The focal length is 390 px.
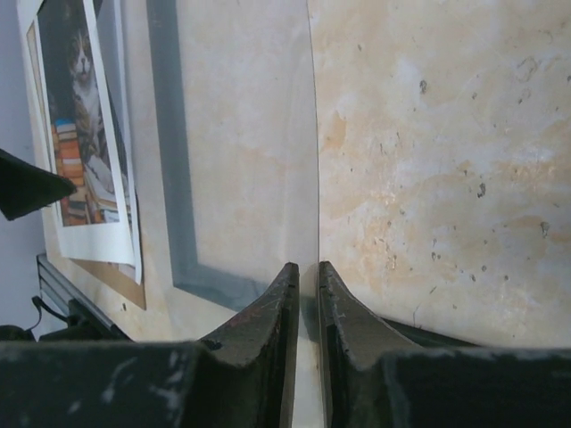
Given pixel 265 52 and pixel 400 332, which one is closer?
pixel 400 332

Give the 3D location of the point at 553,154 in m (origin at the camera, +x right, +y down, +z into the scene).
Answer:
(0.107, -0.024, 0.144)

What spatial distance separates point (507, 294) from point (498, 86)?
0.091 metres

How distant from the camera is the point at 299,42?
0.233 m

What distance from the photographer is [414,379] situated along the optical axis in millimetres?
31

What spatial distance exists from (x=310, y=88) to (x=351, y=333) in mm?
182

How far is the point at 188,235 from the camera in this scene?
36.1cm

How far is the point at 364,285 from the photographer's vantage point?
8.74 inches

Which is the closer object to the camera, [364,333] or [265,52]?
[364,333]

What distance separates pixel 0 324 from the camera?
0.782 meters

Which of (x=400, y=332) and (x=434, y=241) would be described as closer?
(x=434, y=241)

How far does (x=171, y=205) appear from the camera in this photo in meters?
0.375

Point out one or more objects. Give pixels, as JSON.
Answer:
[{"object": "thin clear pane", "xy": [302, 160]}]

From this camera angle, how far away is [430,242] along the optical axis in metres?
0.188

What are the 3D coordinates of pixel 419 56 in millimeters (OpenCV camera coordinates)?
(64, -75, 179)

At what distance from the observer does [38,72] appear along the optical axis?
0.615 m

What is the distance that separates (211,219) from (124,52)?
20.8 cm
